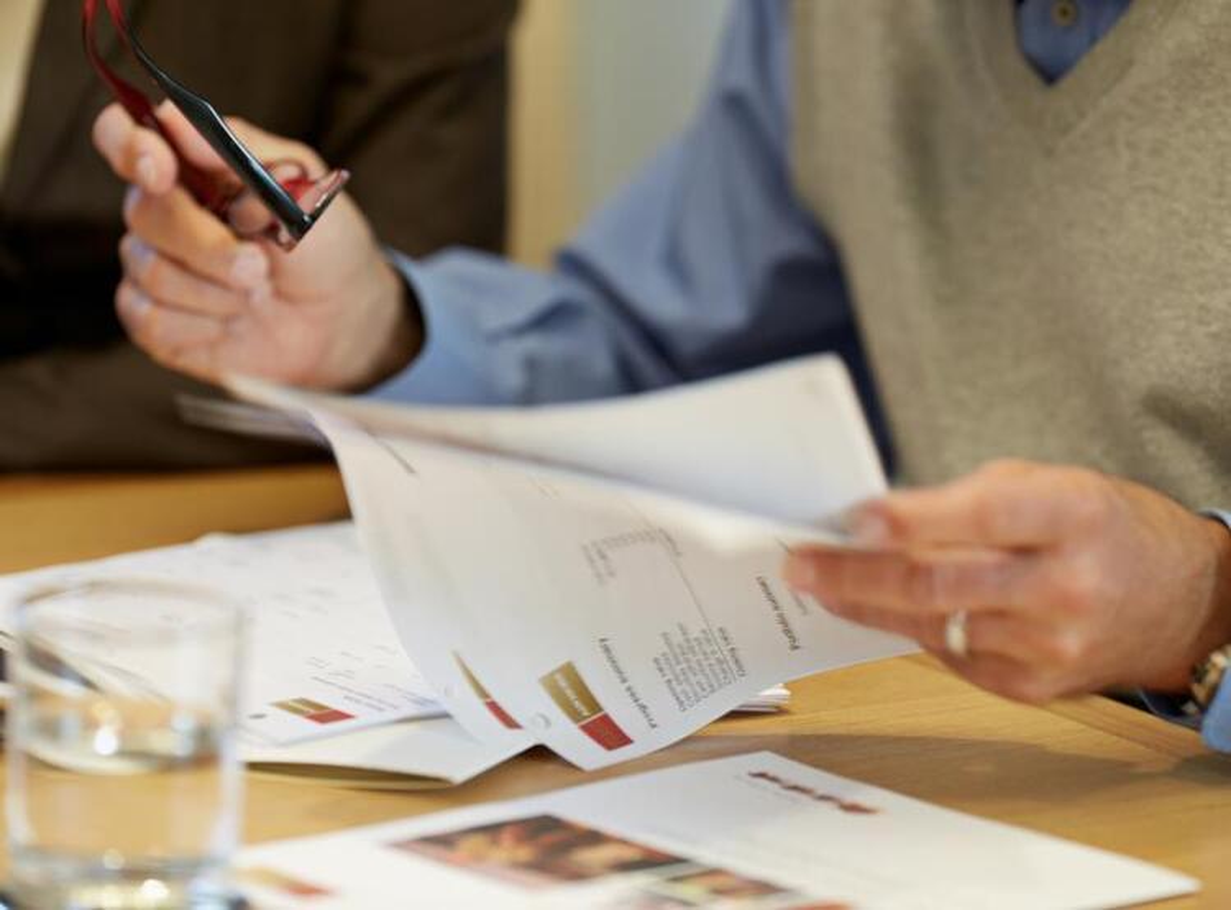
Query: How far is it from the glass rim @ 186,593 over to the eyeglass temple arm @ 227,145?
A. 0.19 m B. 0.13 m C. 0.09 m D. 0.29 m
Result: D. 0.29 m
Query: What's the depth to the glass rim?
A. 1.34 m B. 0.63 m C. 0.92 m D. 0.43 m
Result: C. 0.92 m
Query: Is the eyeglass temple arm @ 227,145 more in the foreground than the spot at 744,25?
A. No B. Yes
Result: B. Yes
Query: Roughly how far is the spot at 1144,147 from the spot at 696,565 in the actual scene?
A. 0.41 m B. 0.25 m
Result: A. 0.41 m
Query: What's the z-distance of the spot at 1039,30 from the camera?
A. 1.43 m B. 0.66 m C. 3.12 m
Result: A. 1.43 m
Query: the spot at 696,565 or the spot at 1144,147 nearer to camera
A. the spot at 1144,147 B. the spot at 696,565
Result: B. the spot at 696,565
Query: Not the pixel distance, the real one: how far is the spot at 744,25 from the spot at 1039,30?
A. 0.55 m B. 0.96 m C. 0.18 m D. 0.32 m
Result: D. 0.32 m
